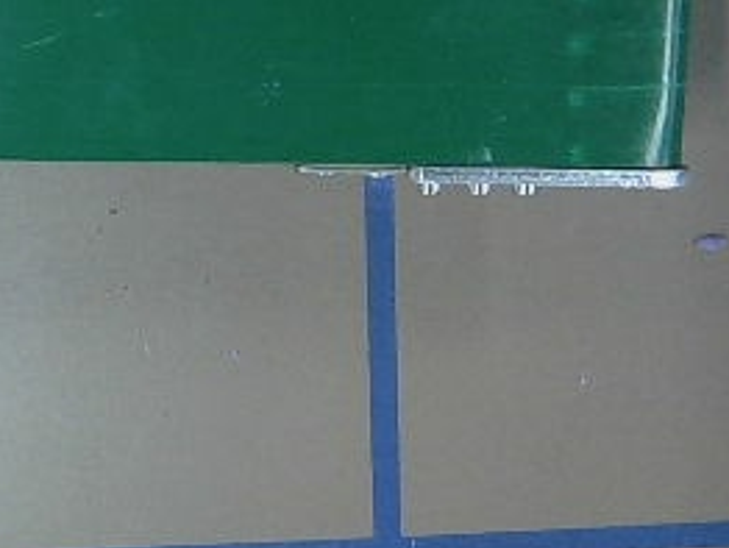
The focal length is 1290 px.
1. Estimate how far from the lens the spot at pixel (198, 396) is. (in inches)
17.9 inches, roughly.
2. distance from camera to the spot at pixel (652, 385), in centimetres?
The depth is 47.0 centimetres.
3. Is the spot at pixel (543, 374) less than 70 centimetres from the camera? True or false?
True.
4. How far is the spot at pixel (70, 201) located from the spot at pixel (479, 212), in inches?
That's roughly 5.5 inches.
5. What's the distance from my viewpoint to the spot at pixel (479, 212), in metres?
Its depth is about 0.447 metres.
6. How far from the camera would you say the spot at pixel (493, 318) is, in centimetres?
Estimated at 45.8 centimetres.
